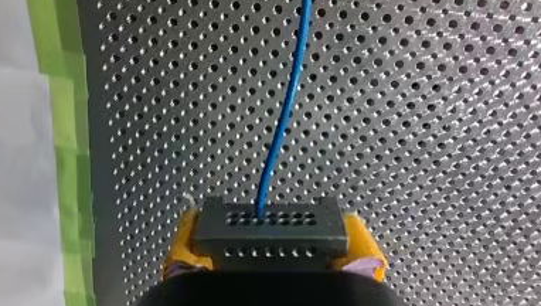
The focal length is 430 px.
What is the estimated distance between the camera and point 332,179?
18.61 inches

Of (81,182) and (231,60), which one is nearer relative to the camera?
(231,60)

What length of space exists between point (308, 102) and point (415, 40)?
116mm

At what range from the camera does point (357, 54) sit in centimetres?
41.4

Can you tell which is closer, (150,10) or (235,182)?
(150,10)

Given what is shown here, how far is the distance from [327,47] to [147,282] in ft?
1.235

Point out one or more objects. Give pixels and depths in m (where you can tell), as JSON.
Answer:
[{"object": "blue cable", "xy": [285, 115]}, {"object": "perforated table", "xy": [422, 123], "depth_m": 0.439}, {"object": "connector", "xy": [271, 227]}]

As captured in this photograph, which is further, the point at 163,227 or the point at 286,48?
the point at 163,227

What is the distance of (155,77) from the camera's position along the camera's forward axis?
439 millimetres

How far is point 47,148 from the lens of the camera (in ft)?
1.592

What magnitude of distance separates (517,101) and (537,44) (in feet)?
0.179

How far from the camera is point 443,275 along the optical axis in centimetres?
51.6

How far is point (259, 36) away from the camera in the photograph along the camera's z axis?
0.414 metres

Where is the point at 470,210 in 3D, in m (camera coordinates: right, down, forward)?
(0.223, 0.064, 0.478)

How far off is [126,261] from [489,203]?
43.9 centimetres

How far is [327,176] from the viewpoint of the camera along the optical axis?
0.475 metres

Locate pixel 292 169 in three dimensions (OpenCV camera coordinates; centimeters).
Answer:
(2.4, 1.8, 47.2)

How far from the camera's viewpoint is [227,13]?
1.338ft
